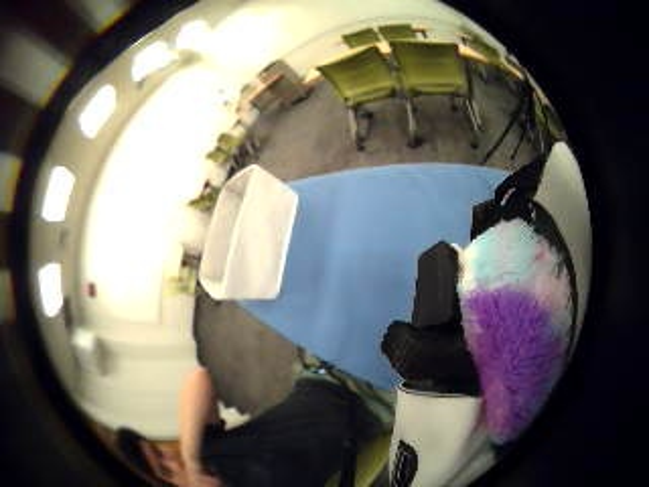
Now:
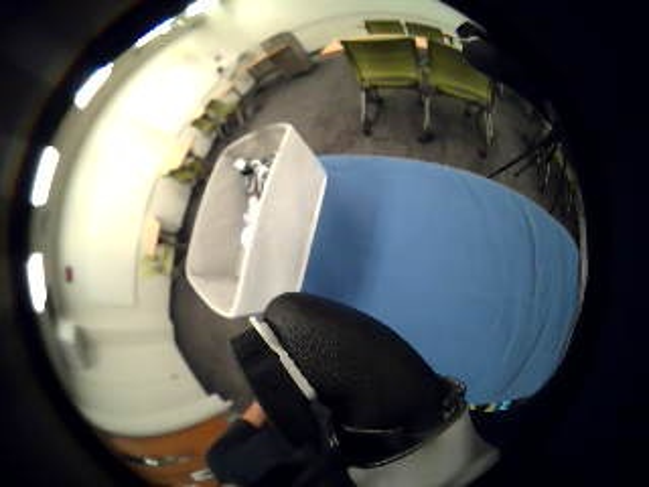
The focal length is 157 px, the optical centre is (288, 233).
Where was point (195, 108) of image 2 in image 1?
[209, 142]
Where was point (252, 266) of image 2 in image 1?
[235, 263]
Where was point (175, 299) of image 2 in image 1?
[199, 317]
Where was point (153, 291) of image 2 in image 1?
[177, 309]
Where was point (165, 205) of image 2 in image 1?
[187, 231]
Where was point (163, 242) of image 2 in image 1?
[187, 264]
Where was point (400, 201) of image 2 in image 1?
[351, 208]
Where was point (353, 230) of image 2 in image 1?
[316, 236]
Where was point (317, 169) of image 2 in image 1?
[287, 194]
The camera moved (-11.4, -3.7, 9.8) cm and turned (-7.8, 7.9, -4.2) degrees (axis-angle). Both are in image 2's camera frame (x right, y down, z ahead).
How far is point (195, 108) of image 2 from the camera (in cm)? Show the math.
Match in image 1: (209, 142)
Lens distortion: too large to triangulate
Estimated depth ≈ 203.4 cm
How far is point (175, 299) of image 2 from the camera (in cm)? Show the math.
Match in image 1: (199, 317)
Lens distortion: too large to triangulate
Estimated depth ≈ 201.5 cm
